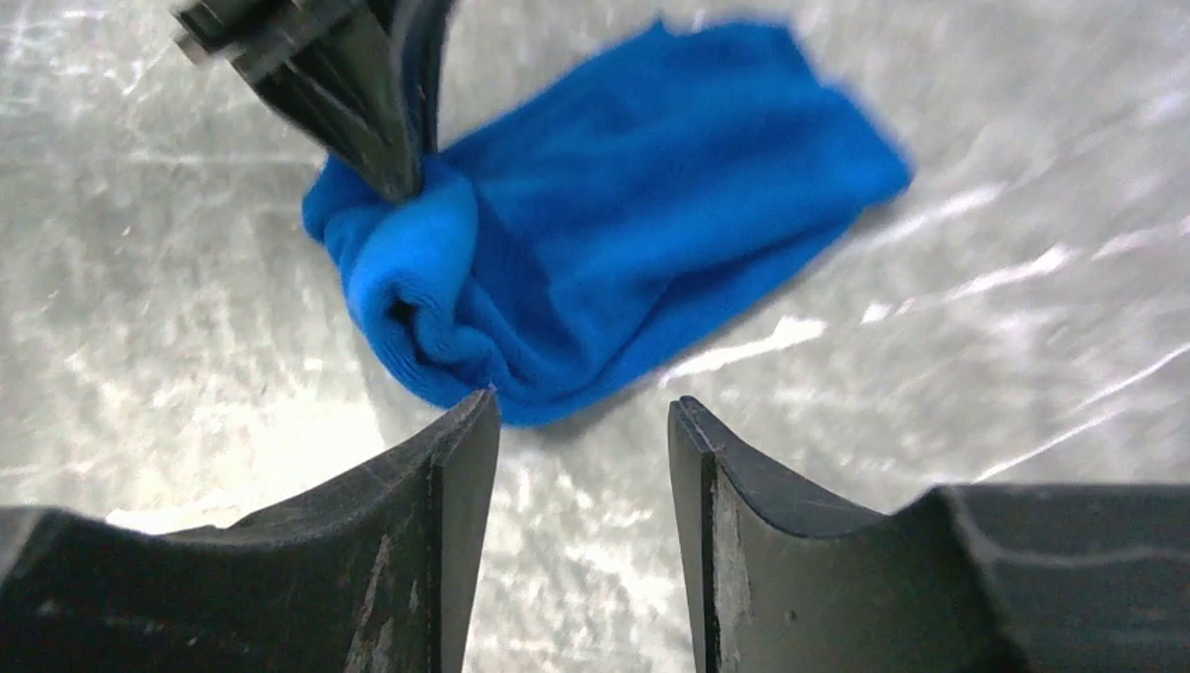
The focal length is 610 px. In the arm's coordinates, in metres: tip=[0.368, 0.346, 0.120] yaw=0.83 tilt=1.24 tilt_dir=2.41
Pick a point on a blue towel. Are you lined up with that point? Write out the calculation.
Blue towel: pixel (618, 281)
Spot straight below the gripper: (602, 476)
Offset right in the image ≈ 0.008 m
Offset up in the image ≈ 0.075 m
Image right, in the arm's axes = (cos(yaw), sin(yaw)) = (cos(0.83), sin(0.83)) = (0.675, 0.738)
Image up, in the arm's axes = (-sin(yaw), cos(yaw)) = (-0.738, 0.675)
Move = offset right × image right + offset up × image up = 0.008 × (0.675, 0.738) + 0.075 × (-0.738, 0.675) = (-0.050, 0.057) m
Target = tip + move = (0.368, 0.346) + (-0.050, 0.057) = (0.318, 0.403) m
Length of the move = √((-0.050)² + 0.057²) = 0.076 m
Lined up (within 0.02 m)? 0.076 ≥ 0.02, so no
